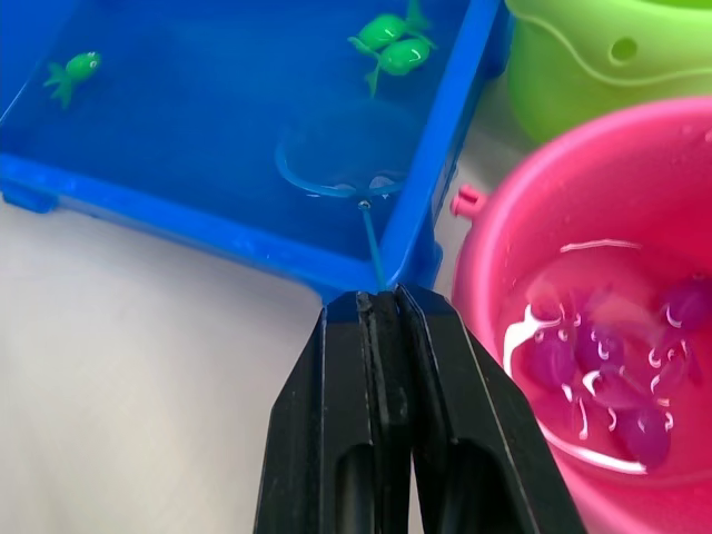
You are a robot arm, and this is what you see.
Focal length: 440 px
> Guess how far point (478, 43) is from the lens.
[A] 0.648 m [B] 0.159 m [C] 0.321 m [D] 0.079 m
B
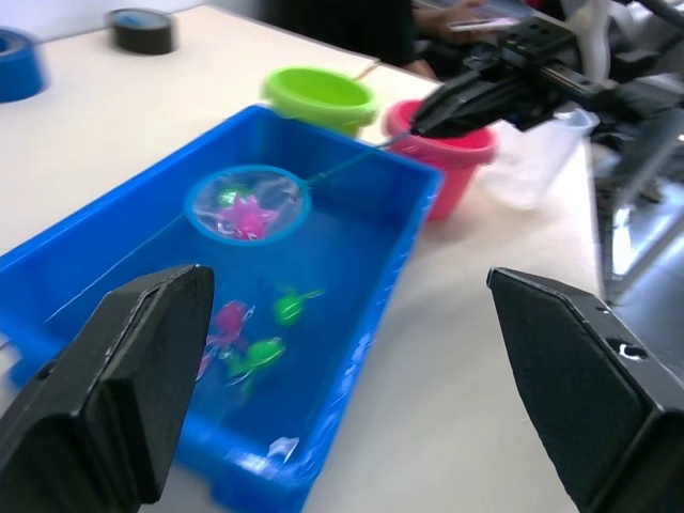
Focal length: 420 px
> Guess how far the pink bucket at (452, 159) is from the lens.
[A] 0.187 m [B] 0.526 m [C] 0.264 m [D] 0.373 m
D
